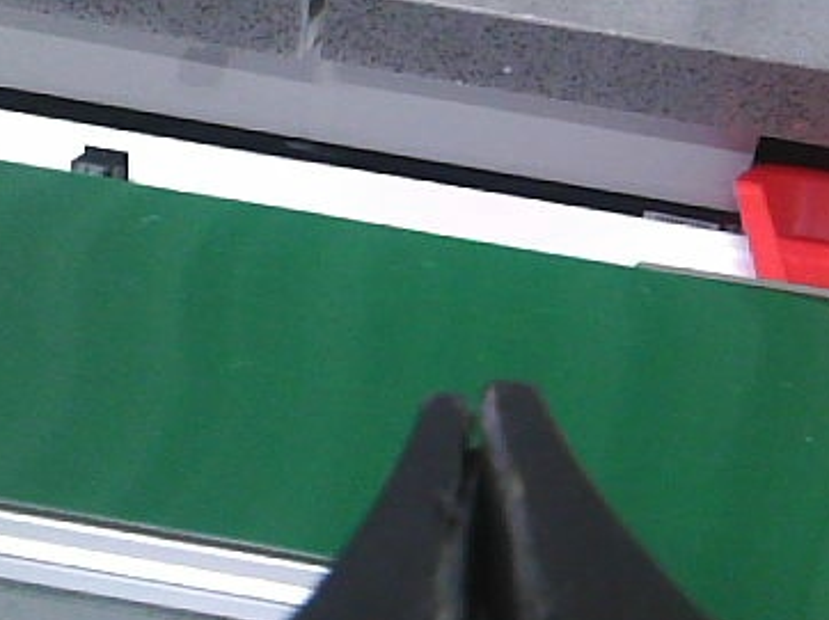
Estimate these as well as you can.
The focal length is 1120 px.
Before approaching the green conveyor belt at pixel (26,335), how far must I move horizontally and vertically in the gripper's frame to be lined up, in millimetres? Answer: The gripper should go 119 mm left and 74 mm down.
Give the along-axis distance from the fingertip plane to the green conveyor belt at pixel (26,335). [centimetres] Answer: 17 cm more.
